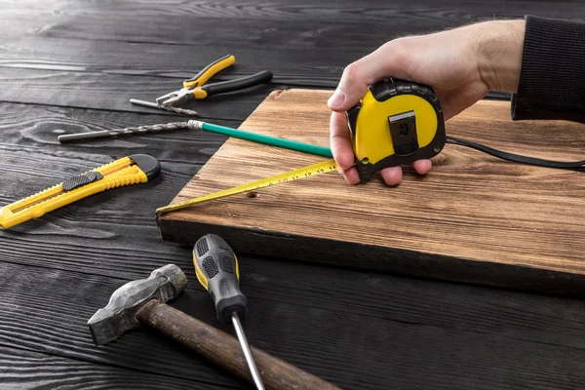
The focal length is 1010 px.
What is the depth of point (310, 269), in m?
0.719
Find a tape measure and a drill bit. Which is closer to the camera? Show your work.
Tape measure: pixel (372, 134), depth ~ 74.0 cm
Drill bit: pixel (125, 132), depth ~ 89.8 cm
Compare the depths: 74.0 < 89.8
Closer: tape measure
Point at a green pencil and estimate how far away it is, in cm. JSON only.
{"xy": [262, 138], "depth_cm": 83.0}
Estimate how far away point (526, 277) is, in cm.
67.9
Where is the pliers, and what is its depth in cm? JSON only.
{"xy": [214, 88], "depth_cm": 96.2}
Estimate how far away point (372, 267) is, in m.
0.710
